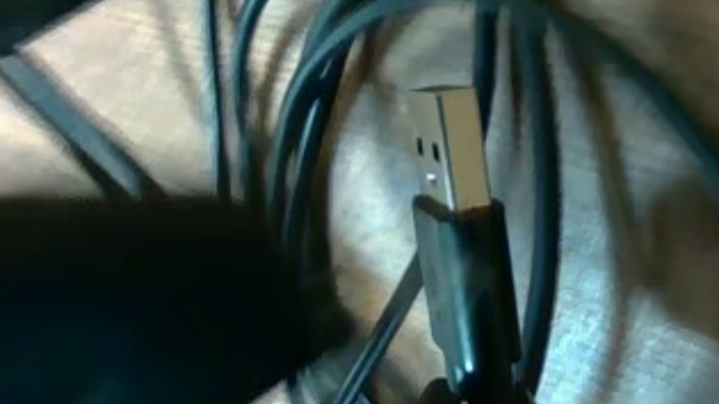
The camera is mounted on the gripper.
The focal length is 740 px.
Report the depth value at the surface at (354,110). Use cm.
12.9
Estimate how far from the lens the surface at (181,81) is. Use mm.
166
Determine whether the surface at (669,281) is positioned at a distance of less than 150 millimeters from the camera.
yes
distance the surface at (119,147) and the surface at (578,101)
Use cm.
13.3
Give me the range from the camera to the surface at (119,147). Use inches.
7.7
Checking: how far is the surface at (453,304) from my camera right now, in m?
0.088
